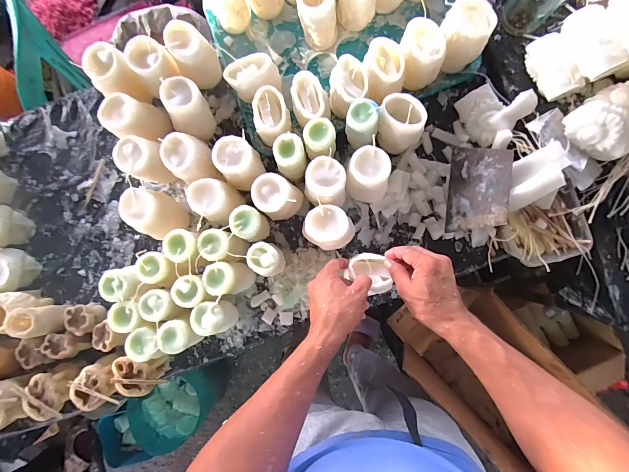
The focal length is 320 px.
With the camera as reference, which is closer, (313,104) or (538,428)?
(538,428)

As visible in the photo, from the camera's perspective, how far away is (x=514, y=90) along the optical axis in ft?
1.76

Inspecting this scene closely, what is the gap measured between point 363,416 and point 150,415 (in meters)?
0.87

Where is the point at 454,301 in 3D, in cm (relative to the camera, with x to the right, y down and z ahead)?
(18.1, 8.5, 41.2)

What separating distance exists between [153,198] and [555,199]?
2.113ft

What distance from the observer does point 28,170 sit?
63.7 centimetres

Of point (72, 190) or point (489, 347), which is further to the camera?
point (72, 190)

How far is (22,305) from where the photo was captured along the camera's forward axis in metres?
0.54

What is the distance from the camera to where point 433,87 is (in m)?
0.58

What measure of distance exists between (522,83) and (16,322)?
0.91 m

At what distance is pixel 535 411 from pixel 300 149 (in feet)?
1.48

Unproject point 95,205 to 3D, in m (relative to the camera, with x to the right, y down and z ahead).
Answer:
(-0.431, -0.060, 0.627)

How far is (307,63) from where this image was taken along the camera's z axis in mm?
609

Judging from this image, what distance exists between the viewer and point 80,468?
1.22m

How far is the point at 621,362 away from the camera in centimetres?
101.5

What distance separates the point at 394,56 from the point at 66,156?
64.8 centimetres

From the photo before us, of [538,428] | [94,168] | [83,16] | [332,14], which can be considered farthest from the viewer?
[83,16]

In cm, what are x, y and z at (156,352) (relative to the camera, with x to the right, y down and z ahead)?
(-25.0, 18.4, 50.5)

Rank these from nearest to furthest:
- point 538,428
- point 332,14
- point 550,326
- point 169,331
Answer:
1. point 538,428
2. point 169,331
3. point 332,14
4. point 550,326

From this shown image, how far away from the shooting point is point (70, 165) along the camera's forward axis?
2.086 feet

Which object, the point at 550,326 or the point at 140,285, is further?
the point at 550,326

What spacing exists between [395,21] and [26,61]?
748 millimetres

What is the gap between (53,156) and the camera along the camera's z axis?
635 millimetres
